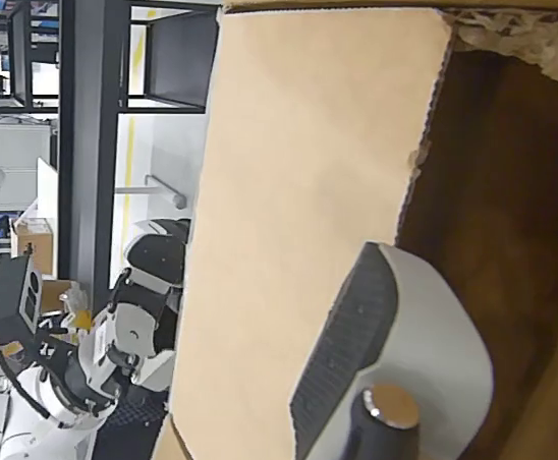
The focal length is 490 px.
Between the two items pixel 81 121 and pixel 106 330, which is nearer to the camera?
pixel 106 330

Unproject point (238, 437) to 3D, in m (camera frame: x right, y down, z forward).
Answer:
(-0.019, 0.097, 0.229)

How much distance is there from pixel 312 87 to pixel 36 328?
29.7 cm

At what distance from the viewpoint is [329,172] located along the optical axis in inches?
6.51

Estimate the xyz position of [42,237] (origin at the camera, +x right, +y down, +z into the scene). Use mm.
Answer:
(-880, 53, 1698)

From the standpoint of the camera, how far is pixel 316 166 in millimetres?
170

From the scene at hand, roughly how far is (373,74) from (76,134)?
78.5cm

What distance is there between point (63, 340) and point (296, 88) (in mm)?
344

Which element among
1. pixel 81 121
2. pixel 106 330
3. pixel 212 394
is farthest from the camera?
pixel 81 121

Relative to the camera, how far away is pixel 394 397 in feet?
0.267

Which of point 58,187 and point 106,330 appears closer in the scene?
point 106,330

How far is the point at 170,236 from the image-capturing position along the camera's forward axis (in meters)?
0.400

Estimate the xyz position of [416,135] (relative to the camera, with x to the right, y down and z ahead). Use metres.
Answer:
(0.033, -0.022, 0.136)

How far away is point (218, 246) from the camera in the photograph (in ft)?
0.773

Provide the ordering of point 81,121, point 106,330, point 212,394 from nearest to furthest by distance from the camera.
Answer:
point 212,394, point 106,330, point 81,121

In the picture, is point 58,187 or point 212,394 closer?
point 212,394

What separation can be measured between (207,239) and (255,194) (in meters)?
0.052

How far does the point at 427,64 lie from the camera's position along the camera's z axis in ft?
0.431

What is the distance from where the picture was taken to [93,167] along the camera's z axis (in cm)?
67.1

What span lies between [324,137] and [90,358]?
0.303 metres

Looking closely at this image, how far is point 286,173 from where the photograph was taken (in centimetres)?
18.4

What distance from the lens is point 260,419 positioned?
0.213 m

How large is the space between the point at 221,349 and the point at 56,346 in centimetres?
21.3
